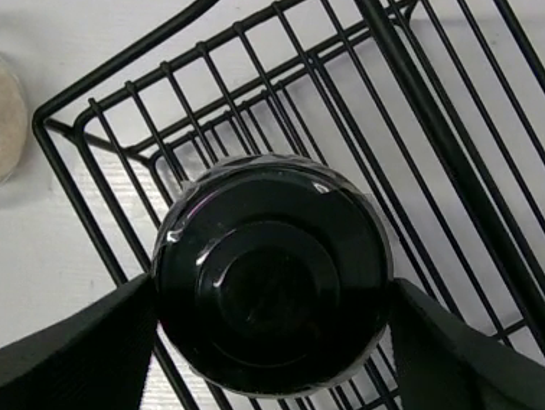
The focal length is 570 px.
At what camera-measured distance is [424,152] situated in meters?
0.37

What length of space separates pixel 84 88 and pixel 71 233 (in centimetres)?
20.2

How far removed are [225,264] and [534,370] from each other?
66 mm

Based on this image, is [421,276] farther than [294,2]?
Yes

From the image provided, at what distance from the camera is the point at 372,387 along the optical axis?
36.6cm

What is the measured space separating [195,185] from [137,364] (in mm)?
44

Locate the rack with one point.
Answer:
[469,158]

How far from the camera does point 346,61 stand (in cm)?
37.4

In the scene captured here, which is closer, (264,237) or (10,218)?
(264,237)

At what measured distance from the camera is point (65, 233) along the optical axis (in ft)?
1.27

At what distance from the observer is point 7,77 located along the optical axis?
1.221 feet

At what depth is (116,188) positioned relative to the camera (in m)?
0.38

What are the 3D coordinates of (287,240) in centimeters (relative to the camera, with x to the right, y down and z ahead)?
(0.3, 0.8, 12.3)

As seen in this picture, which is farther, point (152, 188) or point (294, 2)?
point (152, 188)

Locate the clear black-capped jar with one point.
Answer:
[270,275]

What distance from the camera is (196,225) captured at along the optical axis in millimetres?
129

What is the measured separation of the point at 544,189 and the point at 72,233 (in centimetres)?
31.7

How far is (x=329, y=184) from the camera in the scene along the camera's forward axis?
0.424 ft

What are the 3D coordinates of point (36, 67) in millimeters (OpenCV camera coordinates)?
(-160, -93, 389)
